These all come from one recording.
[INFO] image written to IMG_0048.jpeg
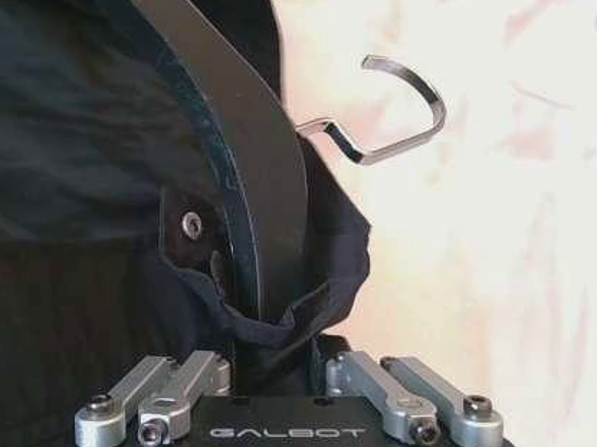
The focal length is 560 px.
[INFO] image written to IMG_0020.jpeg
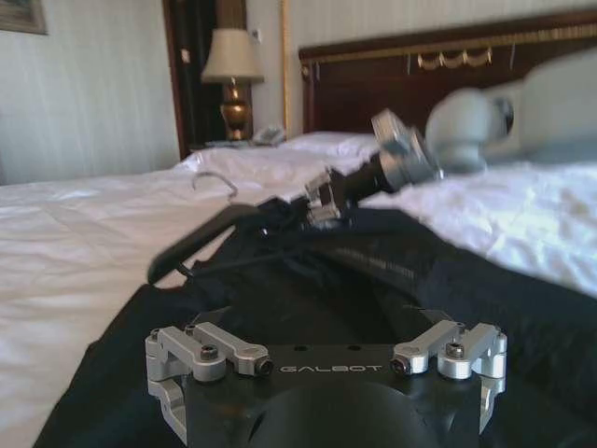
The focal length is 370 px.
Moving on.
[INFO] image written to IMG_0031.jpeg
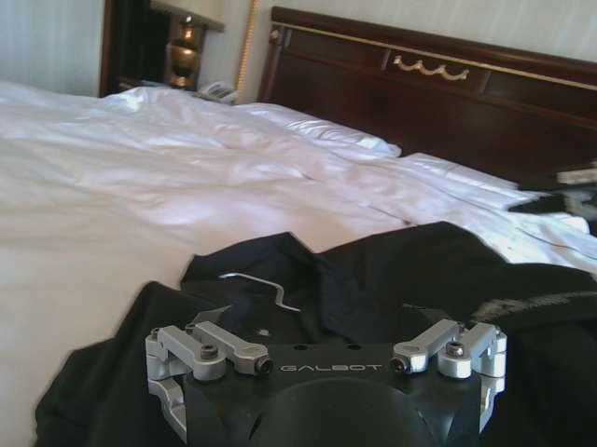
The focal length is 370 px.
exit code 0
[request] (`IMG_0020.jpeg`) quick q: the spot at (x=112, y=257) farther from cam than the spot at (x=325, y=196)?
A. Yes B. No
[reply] A
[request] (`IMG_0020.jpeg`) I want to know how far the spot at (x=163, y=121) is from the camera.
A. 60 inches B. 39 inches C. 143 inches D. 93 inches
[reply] C
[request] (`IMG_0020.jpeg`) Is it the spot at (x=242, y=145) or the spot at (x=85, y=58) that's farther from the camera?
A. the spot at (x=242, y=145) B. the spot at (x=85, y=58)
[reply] B
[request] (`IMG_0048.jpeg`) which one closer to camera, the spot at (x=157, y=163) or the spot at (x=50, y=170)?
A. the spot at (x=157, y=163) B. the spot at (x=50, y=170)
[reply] B
